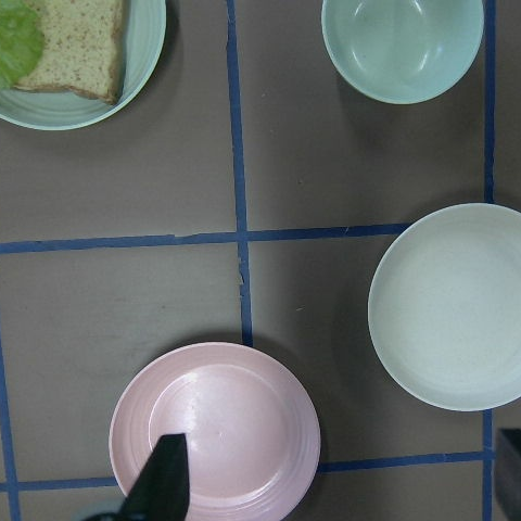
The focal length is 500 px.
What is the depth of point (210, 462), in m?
0.52
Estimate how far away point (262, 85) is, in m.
0.47
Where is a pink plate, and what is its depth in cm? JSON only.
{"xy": [244, 411], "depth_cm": 51.0}
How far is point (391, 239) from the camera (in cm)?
49.7
